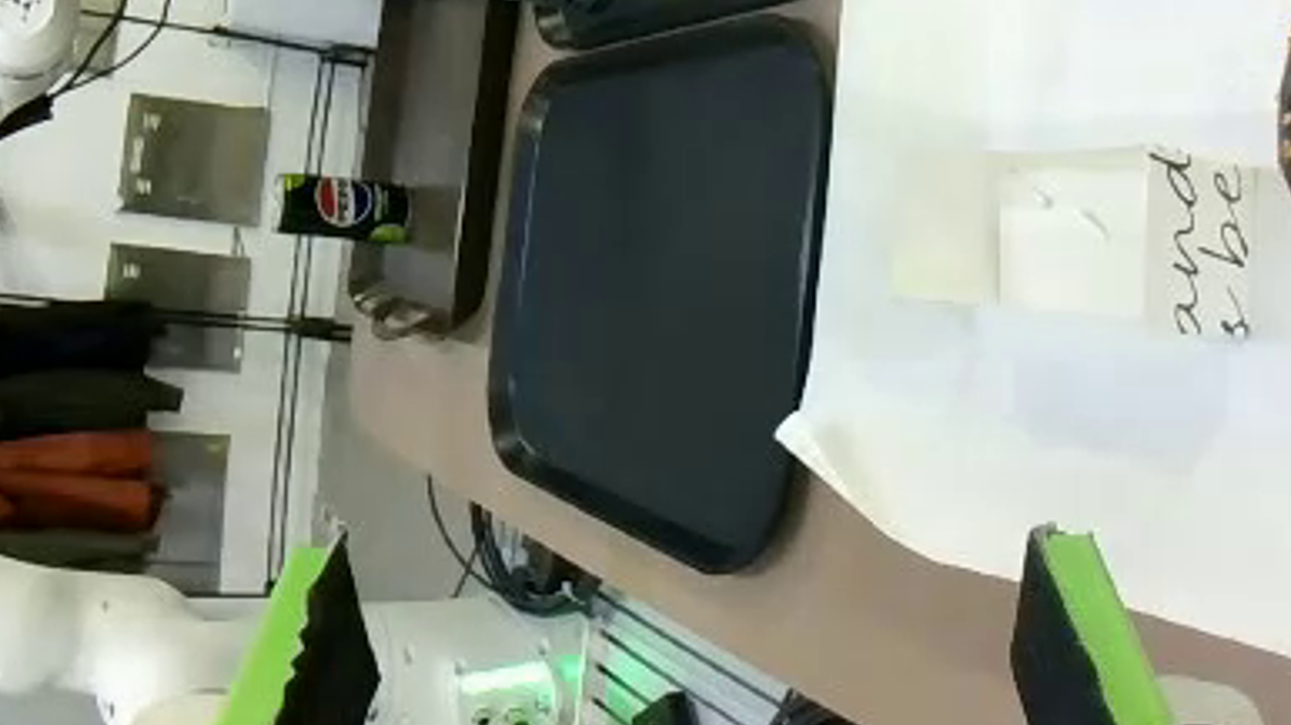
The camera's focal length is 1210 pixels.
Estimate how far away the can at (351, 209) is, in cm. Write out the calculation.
Physical size: about 10.8 cm
Edge pixels: (283, 201), (409, 216)
Size in pixels = sqrt((409 - 283)^2 + (216 - 201)^2) = 127 px
Distance from the camera = focal length * physical size / size in pixels = 1210 * 10.8 / 127 = 102.9 cm
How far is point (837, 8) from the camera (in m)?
0.54
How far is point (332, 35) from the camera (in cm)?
388.3
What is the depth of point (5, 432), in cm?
348.0
